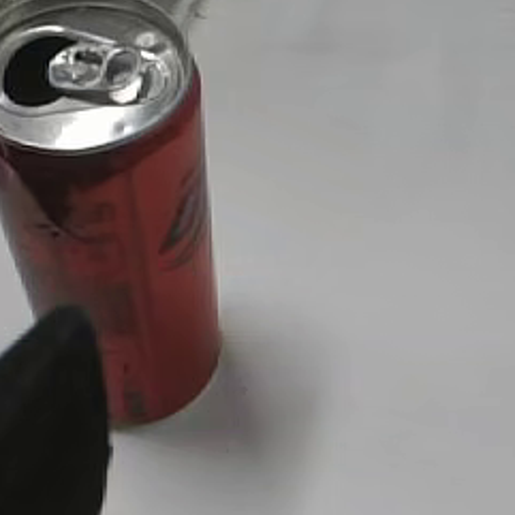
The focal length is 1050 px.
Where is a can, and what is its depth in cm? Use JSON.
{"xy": [80, 80], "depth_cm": 24.4}
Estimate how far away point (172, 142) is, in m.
0.245
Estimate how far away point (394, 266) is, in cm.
37.9
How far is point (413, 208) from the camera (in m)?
0.396
